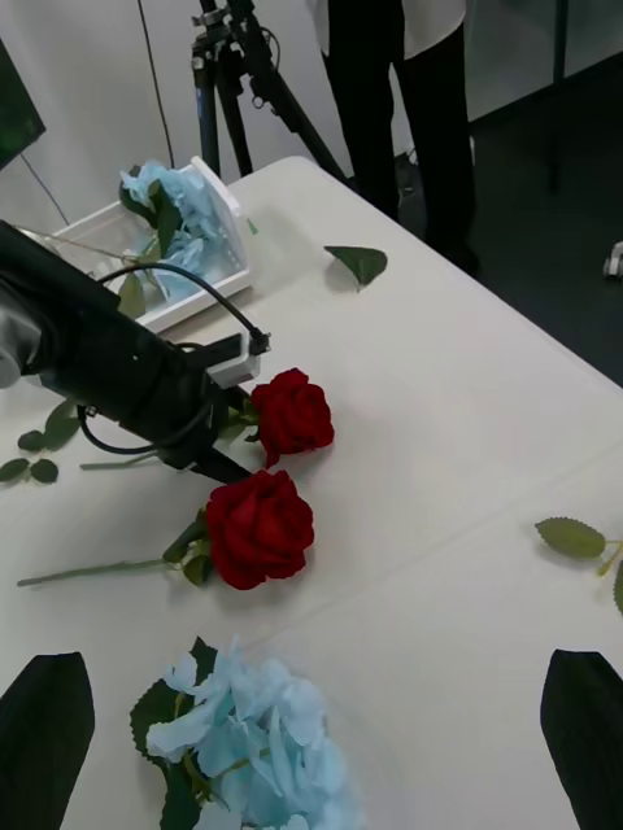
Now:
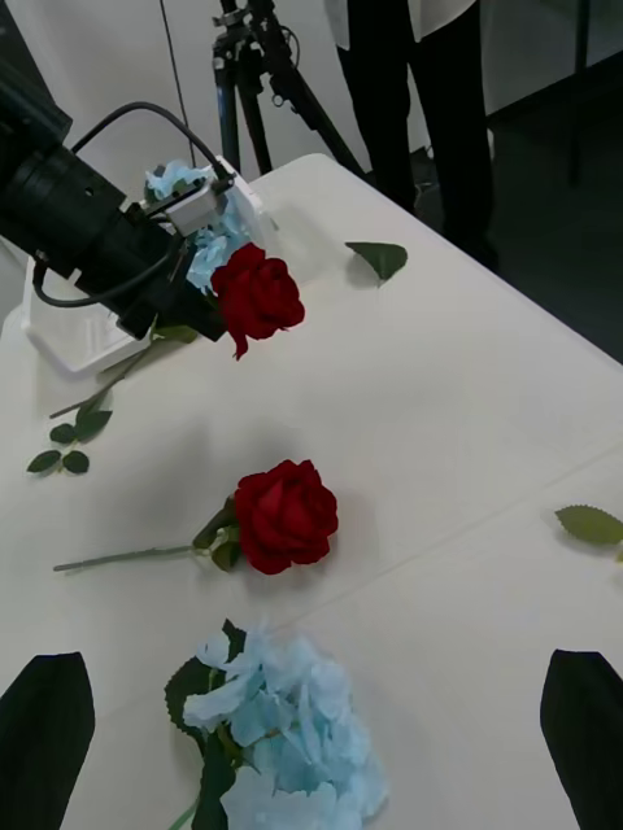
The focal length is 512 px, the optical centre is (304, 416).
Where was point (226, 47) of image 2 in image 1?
[206, 47]
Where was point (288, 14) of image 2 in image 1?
[270, 14]
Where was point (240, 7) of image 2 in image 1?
[220, 7]
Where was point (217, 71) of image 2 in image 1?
[196, 71]
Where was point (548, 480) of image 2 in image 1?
[528, 491]
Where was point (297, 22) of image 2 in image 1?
[278, 23]
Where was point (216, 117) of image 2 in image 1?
[197, 118]
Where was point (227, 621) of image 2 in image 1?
[198, 639]
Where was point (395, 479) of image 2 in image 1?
[373, 489]
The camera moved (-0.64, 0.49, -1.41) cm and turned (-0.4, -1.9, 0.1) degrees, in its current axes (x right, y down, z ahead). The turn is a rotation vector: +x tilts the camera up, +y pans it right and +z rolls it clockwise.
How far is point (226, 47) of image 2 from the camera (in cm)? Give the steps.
Same point in image 1: (206, 47)
Lens distortion: too large to triangulate
Estimated depth ≈ 107.2 cm
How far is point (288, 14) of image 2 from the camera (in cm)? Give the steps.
Same point in image 1: (270, 14)
Lens distortion: too large to triangulate
Estimated depth ≈ 200.9 cm
